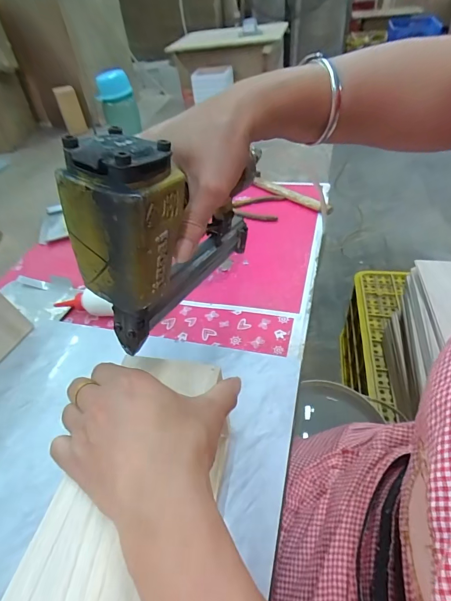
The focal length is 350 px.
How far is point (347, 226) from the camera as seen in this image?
173.7 cm

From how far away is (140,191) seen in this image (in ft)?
0.624

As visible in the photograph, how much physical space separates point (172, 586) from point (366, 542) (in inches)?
7.80

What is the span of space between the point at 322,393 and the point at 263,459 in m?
0.448

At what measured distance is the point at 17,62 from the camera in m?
1.086

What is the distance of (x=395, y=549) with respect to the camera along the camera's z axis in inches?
10.31

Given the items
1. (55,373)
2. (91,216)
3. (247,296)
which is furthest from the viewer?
(247,296)

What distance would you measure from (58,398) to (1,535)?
0.142 meters

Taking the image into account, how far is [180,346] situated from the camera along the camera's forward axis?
1.561 feet

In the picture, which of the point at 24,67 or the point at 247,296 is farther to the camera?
the point at 24,67

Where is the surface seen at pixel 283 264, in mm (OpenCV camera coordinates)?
(101, -62, 608)

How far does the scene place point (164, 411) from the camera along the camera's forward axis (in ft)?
0.719

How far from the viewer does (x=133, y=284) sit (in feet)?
0.734

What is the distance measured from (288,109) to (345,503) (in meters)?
0.341

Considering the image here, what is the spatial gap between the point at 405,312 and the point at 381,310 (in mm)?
226

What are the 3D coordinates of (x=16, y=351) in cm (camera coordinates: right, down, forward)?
(-29.5, 7.2, 49.4)

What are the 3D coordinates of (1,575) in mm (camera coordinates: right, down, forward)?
(-198, 243, 310)

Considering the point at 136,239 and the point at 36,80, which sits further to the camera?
the point at 36,80

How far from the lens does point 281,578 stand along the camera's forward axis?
1.082ft

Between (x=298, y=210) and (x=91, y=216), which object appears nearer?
(x=91, y=216)

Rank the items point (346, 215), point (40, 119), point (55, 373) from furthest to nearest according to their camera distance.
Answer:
point (346, 215)
point (40, 119)
point (55, 373)

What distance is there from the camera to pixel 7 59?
1058 mm

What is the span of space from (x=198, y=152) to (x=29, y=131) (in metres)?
1.305
